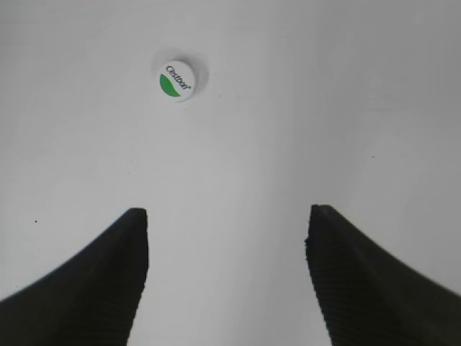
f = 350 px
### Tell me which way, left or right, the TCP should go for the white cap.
Left

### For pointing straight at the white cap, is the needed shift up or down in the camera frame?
Up

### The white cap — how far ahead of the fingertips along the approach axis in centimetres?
16.2 cm

